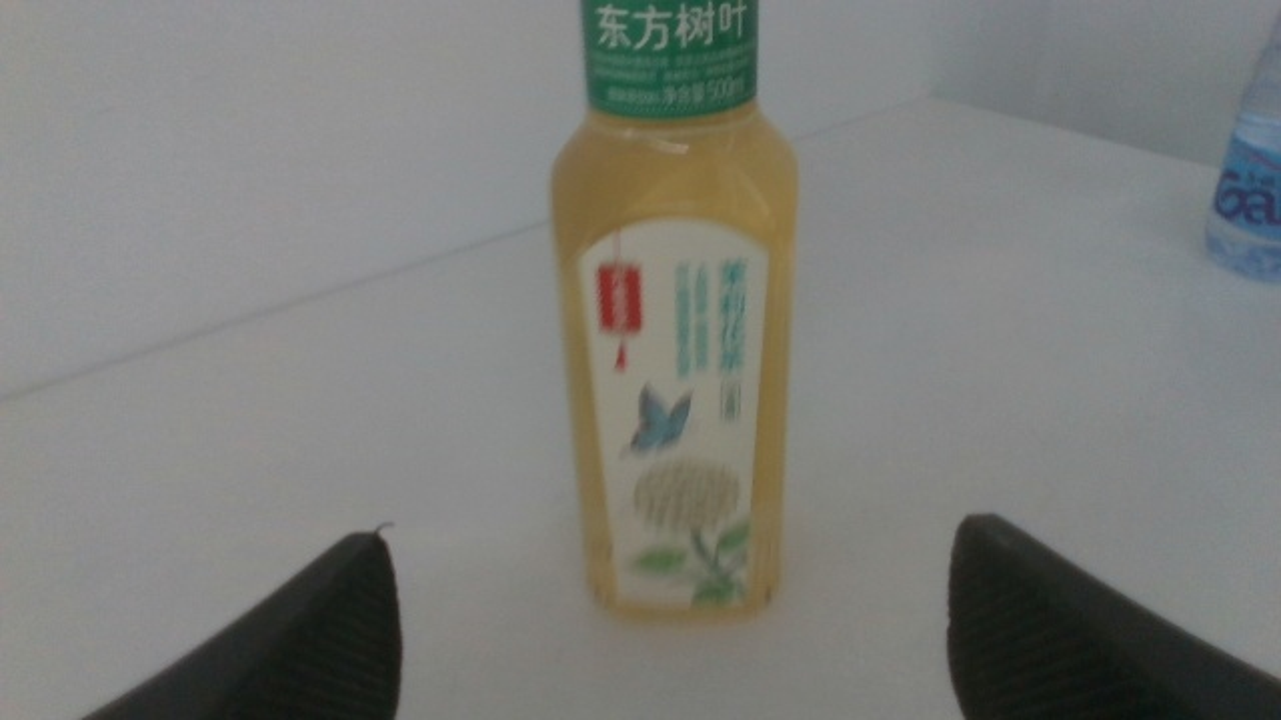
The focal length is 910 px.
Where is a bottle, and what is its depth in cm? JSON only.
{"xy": [673, 177], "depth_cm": 20.1}
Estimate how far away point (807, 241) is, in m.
0.505
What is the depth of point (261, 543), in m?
0.318
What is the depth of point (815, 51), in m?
0.619
